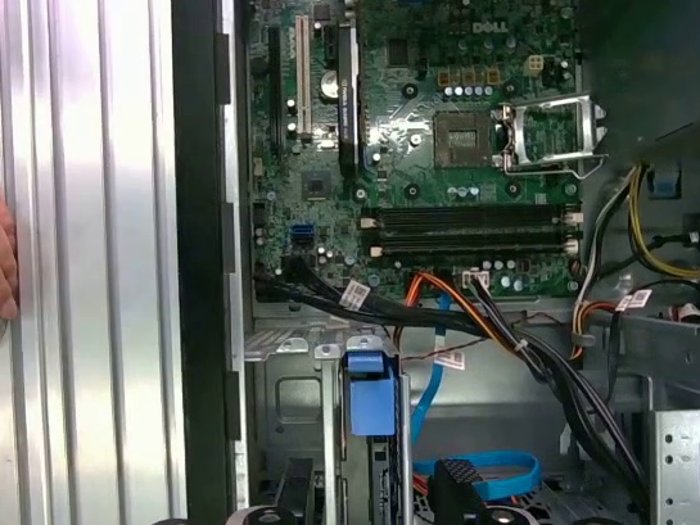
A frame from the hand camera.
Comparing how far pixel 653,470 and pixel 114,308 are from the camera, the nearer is pixel 653,470.
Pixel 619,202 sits 14.8 in from the camera.
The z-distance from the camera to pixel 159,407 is 15.7 in.
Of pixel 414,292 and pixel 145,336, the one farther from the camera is pixel 145,336.
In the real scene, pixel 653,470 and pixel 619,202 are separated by 8.1 in, point to point.
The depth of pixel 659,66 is 11.8 in.
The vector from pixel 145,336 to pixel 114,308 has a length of 1.3 in.
